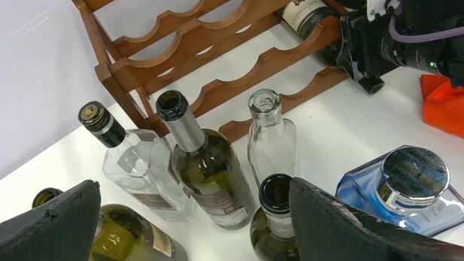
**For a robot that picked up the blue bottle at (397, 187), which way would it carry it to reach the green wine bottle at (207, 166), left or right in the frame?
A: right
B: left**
B: left

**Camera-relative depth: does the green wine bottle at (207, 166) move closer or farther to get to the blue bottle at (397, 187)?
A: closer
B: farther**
A: closer

